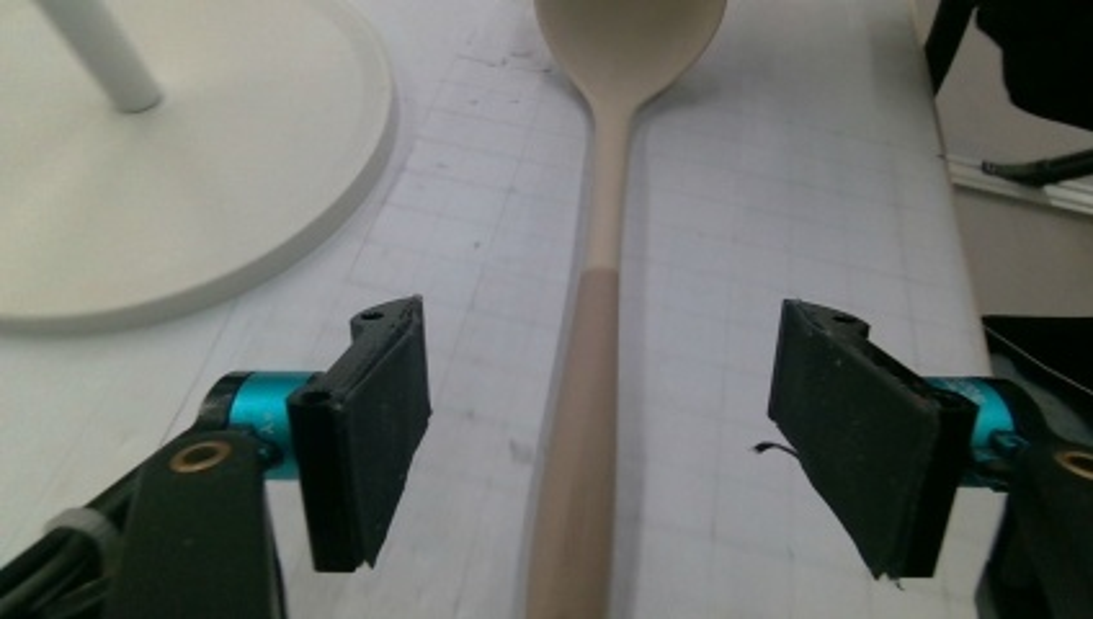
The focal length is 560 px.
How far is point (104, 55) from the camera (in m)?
0.211
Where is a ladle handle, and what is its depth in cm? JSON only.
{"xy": [576, 519], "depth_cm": 15.7}
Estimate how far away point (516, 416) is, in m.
0.186
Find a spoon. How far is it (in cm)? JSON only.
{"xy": [627, 45], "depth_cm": 25.4}
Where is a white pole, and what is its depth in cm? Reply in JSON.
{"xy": [112, 50], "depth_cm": 21.2}
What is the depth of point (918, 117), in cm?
28.3
